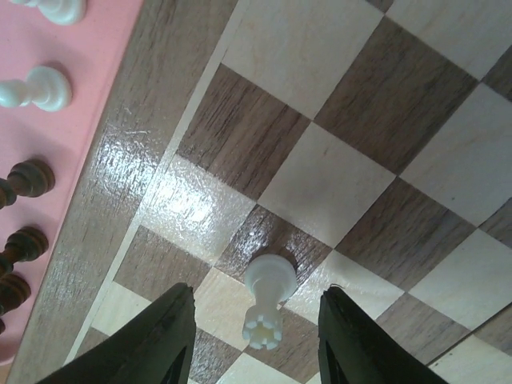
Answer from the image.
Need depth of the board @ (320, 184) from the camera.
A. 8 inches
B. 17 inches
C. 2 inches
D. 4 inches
D
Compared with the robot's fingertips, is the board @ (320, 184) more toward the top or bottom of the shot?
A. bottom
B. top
B
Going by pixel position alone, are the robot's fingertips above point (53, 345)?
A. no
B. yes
B
